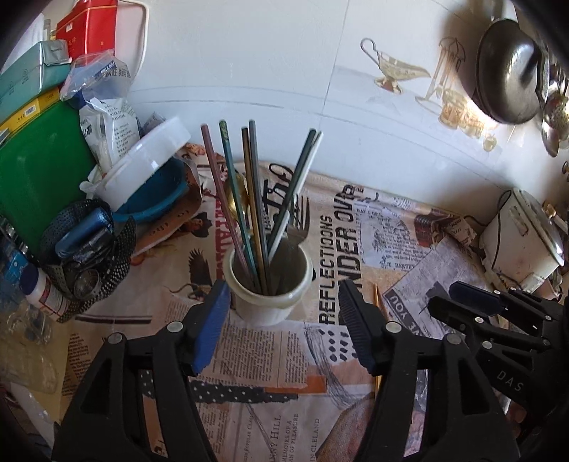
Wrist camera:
- Estimate the camera's range to the white ribbed cup at (272, 284).
- 25.1 cm
- camera to pixel (290, 146) distance pls
- 38.5 cm
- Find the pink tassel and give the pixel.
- pink tassel not visible
- Estimate the distance between the camera and pixel (123, 198).
- 23.4 cm
